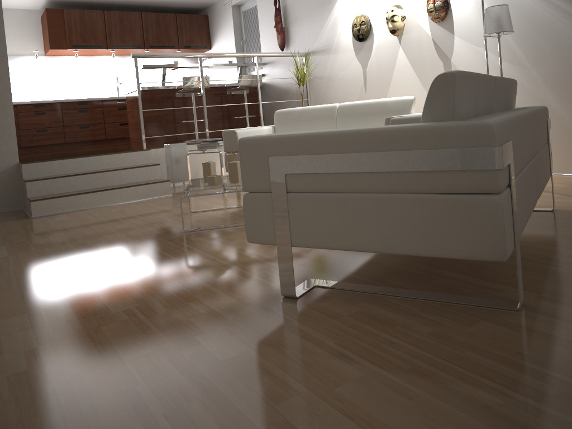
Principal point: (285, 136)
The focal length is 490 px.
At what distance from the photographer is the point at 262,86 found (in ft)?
25.0

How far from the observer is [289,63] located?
6.91 metres

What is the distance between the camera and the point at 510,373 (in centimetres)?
112

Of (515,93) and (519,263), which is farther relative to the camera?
(515,93)

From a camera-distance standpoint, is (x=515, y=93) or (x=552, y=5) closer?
(x=515, y=93)

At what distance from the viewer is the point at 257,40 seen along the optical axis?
310 inches

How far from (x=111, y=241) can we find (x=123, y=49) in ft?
19.3

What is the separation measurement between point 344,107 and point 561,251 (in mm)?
2788

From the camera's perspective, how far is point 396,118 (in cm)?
314

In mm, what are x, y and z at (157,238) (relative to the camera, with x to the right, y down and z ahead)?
(-756, 601, 2884)

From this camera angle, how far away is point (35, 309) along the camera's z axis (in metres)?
1.85

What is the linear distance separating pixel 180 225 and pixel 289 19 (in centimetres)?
429

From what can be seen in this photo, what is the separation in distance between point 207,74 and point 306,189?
7901mm

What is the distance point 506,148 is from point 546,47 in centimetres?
294

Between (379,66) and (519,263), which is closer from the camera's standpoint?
(519,263)

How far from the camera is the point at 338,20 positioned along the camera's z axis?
5940 millimetres

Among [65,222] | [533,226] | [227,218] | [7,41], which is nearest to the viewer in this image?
[533,226]

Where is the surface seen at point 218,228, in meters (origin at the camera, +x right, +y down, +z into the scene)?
(-0.41, 0.57, 3.00)

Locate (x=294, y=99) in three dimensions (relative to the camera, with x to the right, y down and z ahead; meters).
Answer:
(0.11, -0.52, 6.90)

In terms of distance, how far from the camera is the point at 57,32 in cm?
764

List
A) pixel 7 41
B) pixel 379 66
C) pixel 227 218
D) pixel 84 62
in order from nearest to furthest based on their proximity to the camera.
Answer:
pixel 227 218 → pixel 379 66 → pixel 7 41 → pixel 84 62

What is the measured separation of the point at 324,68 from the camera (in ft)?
20.5

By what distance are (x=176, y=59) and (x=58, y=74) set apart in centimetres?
209
